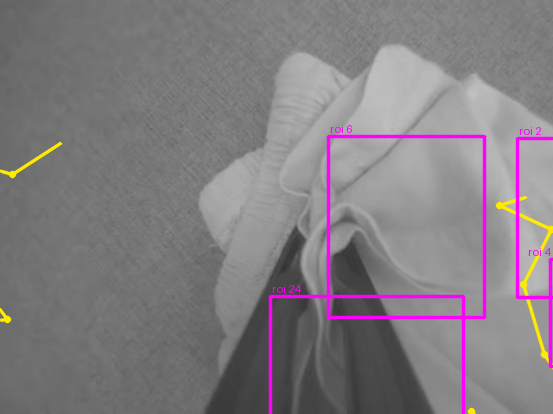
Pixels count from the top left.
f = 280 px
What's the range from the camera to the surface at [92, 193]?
13.8 cm

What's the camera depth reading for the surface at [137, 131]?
13.5 cm

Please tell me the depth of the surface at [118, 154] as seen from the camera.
13.6 cm

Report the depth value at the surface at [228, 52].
13.0 cm

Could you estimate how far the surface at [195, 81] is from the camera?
13.2 cm

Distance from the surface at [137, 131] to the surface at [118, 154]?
1.4 cm

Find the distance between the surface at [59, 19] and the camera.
14.6 cm

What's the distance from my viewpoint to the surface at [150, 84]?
13.5 cm

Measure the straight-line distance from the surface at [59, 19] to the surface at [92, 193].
8.9 cm

